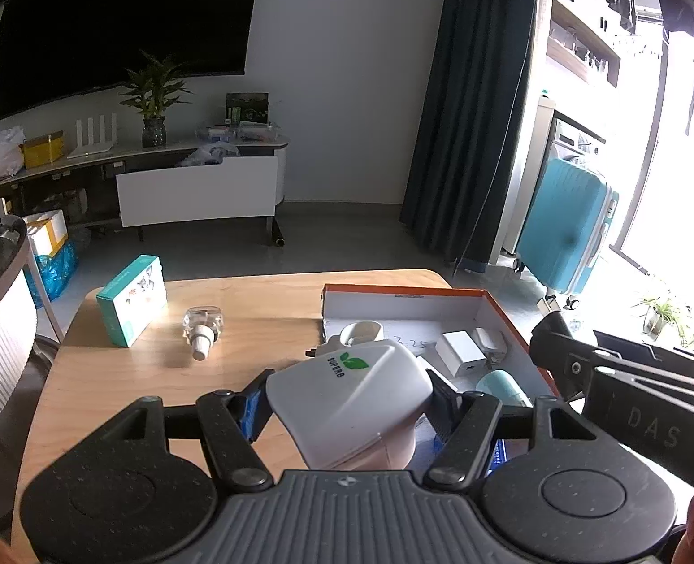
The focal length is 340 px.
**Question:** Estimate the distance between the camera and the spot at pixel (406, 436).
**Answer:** about 10.9 cm

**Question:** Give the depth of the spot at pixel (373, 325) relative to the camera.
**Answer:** about 33.2 cm

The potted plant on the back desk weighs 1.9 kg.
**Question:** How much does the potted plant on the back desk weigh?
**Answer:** 1.9 kg

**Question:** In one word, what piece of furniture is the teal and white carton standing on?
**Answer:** Table

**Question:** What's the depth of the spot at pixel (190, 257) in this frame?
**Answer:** about 123.4 cm

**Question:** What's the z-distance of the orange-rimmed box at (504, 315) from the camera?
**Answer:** about 39.2 cm

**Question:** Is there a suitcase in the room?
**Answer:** Yes, there is.

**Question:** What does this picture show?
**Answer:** A black gripper holds a white container with a green leaf logo above a wooden table, in a room with a curtain, a desk and a blue suitcase.

